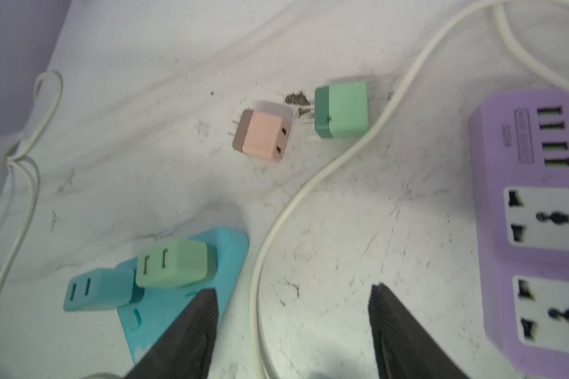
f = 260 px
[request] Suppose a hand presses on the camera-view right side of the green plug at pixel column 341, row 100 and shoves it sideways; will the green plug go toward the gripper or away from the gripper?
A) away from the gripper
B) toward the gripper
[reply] B
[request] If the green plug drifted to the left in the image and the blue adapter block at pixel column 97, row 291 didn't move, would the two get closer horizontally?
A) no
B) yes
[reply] B
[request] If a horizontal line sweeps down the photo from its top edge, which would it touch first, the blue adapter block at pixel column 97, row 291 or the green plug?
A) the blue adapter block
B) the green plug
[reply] B
